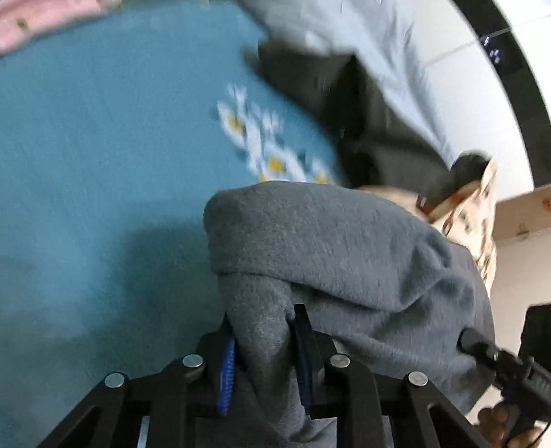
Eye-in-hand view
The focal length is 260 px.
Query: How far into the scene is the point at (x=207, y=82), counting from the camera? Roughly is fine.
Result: about 11 inches
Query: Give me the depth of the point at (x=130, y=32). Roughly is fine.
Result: about 8 inches
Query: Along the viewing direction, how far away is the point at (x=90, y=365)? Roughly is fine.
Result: about 5 inches
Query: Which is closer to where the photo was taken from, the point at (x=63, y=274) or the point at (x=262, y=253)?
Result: the point at (x=262, y=253)
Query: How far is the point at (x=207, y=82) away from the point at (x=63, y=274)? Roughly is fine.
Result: about 10 inches
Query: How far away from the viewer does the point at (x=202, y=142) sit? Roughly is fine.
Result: about 10 inches
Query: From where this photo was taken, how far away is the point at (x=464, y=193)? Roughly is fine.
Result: about 12 inches
